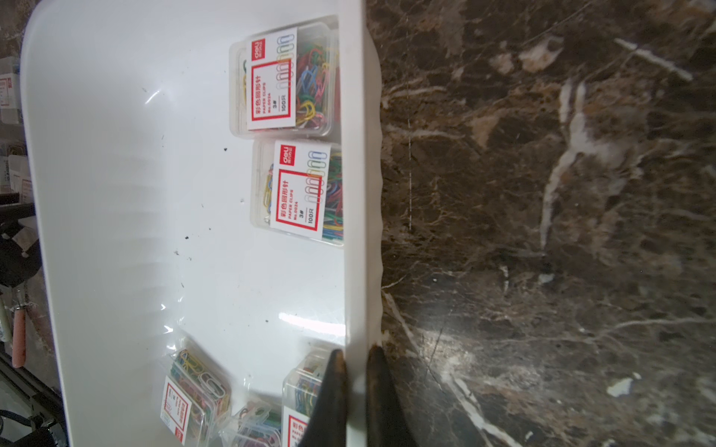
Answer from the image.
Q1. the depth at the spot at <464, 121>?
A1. About 13.0 cm

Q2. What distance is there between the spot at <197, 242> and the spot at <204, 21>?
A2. About 14.3 cm

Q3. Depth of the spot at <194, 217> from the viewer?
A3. About 19.5 cm

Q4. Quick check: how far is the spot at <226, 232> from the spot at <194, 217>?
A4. About 3.4 cm

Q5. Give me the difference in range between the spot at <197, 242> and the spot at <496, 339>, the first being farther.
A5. About 6.2 cm

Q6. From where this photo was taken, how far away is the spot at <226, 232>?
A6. About 18.4 cm

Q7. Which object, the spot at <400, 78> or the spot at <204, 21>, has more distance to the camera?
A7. The spot at <204, 21>

